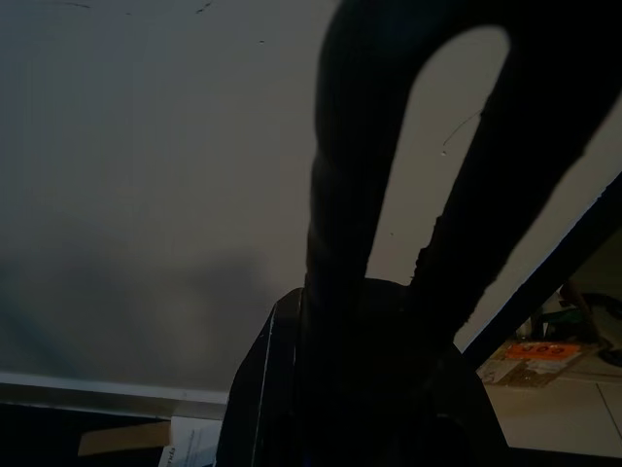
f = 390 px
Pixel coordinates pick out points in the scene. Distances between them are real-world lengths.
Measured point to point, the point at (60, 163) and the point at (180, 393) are 0.44m apart.
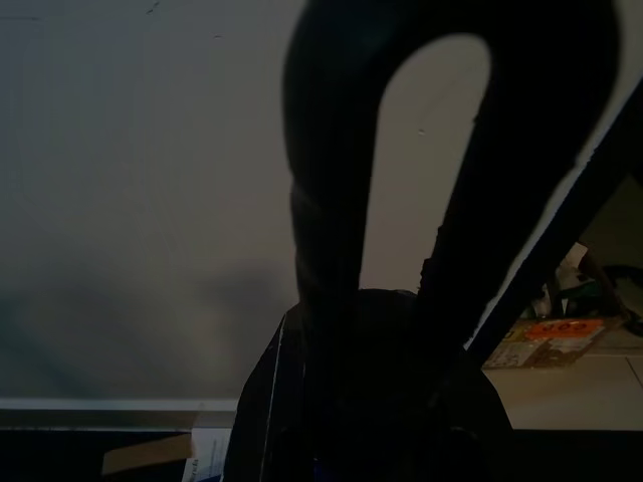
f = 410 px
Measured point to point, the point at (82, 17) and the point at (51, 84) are 0.05m apart.
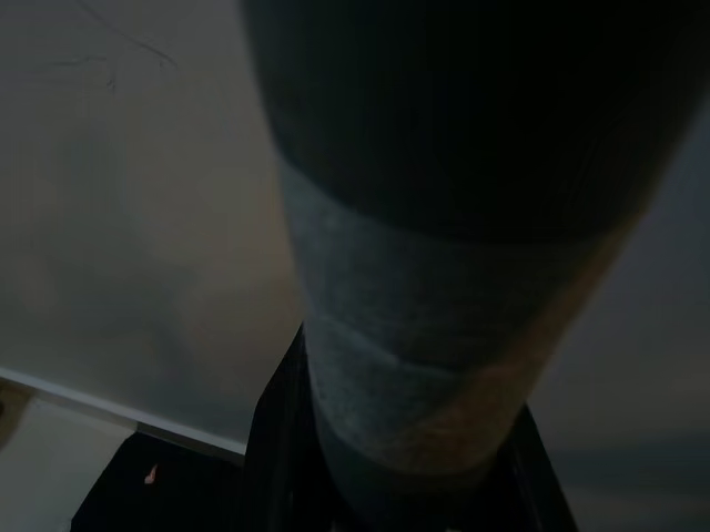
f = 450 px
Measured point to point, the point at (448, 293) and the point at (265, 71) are 0.03m apart.
